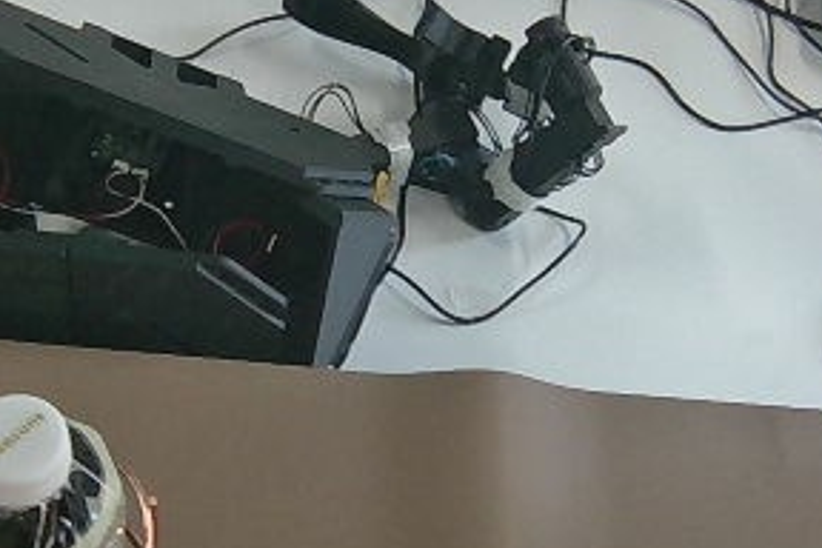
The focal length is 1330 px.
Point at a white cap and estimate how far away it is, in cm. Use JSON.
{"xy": [15, 438], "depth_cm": 38.4}
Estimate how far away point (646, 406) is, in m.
0.67
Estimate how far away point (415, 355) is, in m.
0.80
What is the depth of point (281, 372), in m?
0.65
